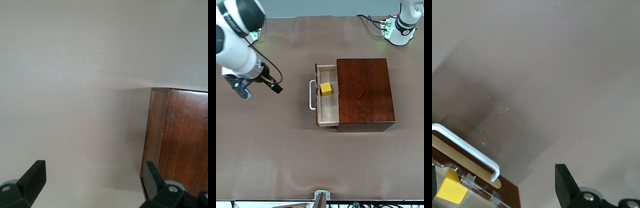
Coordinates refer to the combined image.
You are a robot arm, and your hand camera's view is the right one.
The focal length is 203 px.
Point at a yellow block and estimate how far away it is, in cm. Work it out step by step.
Location: (451, 189)
Edge pixels: (442, 182), (465, 193)
Span in pixels = √((465 - 442)² + (193 - 182)²) = 25 px
Real span ≈ 4.8 cm
Depth = focal length · real span / span in pixels = 203 · 4.8 / 25 = 39.0 cm
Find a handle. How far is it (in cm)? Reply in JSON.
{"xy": [461, 144], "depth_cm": 37.0}
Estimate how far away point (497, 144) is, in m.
0.542
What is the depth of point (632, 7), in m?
0.437
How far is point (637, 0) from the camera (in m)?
0.433
